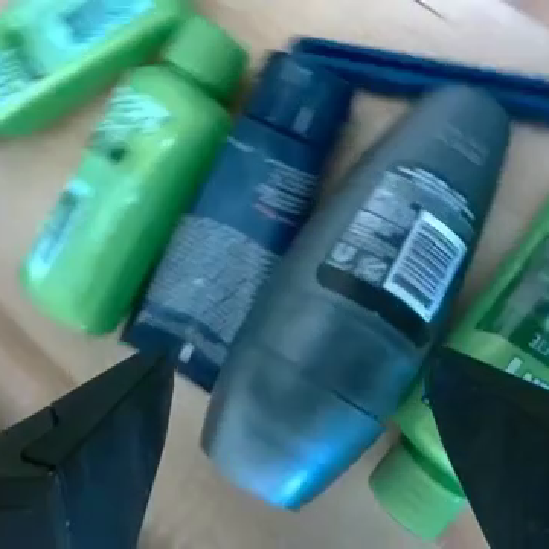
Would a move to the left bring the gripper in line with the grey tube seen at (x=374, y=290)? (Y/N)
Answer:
N
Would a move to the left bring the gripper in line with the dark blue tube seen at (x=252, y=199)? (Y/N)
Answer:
Y
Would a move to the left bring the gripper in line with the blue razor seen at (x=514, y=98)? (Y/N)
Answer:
N
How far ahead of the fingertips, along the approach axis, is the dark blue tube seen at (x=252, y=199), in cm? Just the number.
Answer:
4
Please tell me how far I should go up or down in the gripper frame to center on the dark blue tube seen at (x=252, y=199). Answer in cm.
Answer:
up by 3
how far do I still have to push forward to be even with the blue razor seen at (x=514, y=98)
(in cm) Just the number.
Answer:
5
